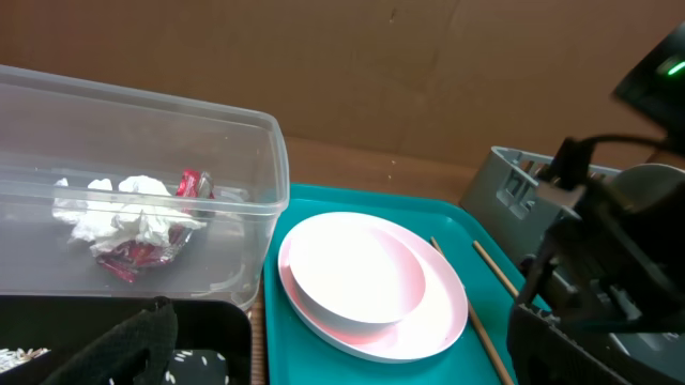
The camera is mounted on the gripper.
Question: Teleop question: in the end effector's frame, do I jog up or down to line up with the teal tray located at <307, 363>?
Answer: down

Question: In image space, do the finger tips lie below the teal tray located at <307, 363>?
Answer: no

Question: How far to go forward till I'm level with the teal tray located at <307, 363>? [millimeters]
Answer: 106 millimeters

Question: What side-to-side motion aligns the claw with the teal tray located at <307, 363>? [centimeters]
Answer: 2.6 centimeters left

